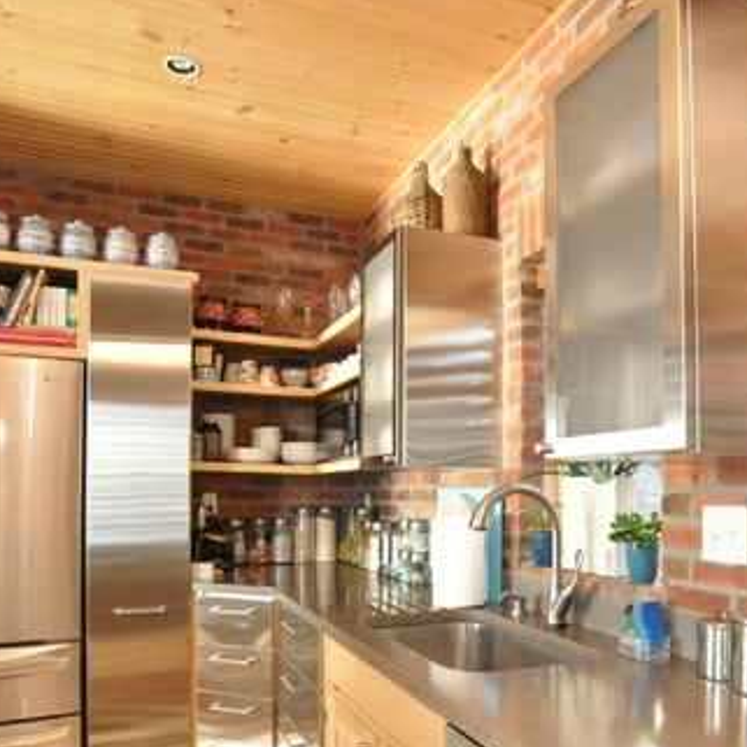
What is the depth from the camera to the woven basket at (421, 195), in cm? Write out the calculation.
Opposite edges: (420, 161), (420, 228)
Real span across the line of sight ≈ 24.6 cm
Apparent span = 228 - 161 = 67 px
Focal length ≈ 710 px
Depth = focal length · real span / apparent span = 710 · 24.6 / 67 = 260.7 cm
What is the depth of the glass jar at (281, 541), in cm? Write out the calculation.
Opposite edges: (284, 517), (281, 565)
Real span across the line of sight ≈ 23.5 cm
Apparent span = √((284 - 281)² + (565 - 517)²) = 48 px
Depth = focal length · real span / apparent span = 710 · 23.5 / 48 = 347.6 cm
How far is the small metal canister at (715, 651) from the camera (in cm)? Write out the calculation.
Opposite edges: (716, 612), (716, 683)
Real span across the line of sight ≈ 14.0 cm
Apparent span = 683 - 612 = 71 px
Depth = focal length · real span / apparent span = 710 · 14.0 / 71 = 140.0 cm
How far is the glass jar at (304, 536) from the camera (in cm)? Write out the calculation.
Opposite edges: (304, 508), (303, 564)
Real span across the line of sight ≈ 28.3 cm
Apparent span = √((304 - 303)² + (564 - 508)²) = 56 px
Depth = focal length · real span / apparent span = 710 · 28.3 / 56 = 358.8 cm
